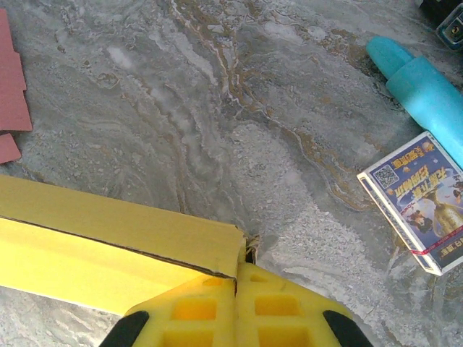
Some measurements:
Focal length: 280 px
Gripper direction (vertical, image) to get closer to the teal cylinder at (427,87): up.
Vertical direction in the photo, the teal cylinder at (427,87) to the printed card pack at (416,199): down.
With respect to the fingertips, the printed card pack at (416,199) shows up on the right side of the frame.
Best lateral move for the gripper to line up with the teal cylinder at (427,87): right.
